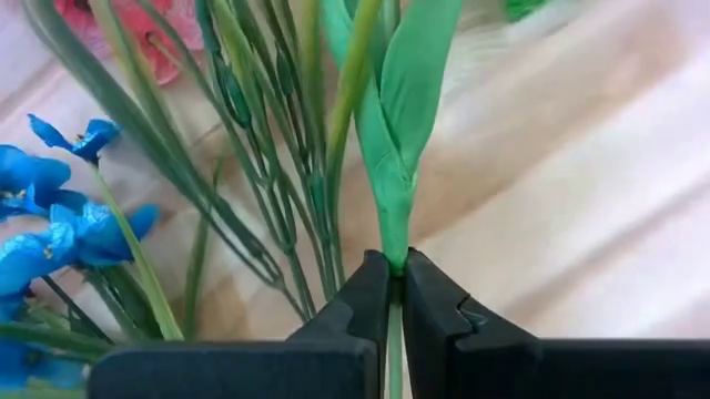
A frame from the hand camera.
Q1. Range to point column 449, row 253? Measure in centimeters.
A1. 15.1 centimeters

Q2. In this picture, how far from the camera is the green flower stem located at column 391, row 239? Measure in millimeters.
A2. 100 millimeters

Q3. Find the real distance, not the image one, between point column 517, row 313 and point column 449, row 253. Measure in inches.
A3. 1.6 inches

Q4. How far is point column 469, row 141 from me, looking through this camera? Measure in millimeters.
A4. 140 millimeters

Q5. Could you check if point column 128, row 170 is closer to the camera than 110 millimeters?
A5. no

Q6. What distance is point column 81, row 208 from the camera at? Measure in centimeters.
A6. 12.8 centimeters

